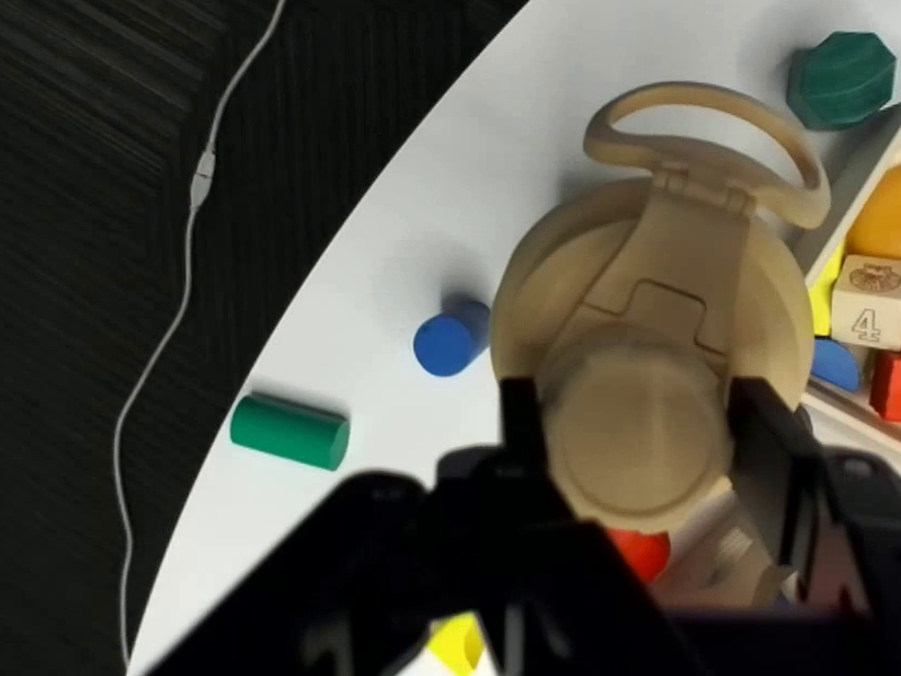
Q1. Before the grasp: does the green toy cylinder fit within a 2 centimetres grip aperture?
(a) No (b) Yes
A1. a

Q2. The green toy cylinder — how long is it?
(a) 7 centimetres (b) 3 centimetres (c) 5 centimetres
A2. a

